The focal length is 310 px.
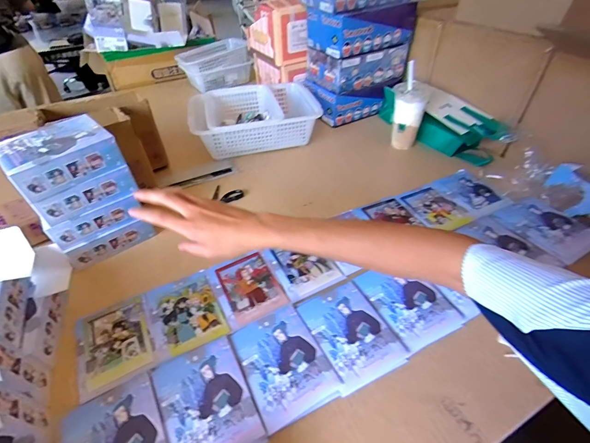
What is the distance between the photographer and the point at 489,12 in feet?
1.97

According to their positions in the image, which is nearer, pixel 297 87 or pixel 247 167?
pixel 247 167

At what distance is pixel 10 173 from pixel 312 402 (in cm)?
52.1

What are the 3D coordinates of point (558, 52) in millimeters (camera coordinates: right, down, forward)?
(464, -297, 542)

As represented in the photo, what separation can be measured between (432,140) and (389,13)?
34.2 centimetres

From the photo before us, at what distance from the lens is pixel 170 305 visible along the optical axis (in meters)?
0.52

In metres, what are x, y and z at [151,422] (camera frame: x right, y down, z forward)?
(-0.179, 0.251, 0.384)

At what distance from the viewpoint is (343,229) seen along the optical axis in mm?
384

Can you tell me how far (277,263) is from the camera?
22.68 inches

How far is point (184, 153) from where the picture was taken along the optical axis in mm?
1366

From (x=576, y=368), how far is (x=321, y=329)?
0.29m

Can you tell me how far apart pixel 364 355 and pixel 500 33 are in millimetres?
724

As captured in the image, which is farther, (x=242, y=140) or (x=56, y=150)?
(x=242, y=140)

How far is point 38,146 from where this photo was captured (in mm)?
478

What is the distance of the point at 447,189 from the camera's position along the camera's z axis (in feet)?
2.28

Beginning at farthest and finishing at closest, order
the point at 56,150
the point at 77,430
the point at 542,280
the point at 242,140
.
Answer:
the point at 242,140
the point at 56,150
the point at 77,430
the point at 542,280

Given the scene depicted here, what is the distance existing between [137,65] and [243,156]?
0.70 meters

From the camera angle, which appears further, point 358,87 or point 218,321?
point 358,87

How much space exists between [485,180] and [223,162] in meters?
0.64

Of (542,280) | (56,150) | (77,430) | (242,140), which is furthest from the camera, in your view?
(242,140)

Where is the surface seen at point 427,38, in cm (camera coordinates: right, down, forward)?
(34.6, -48.0, 80.6)

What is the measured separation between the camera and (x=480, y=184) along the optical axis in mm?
684

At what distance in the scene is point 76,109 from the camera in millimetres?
708
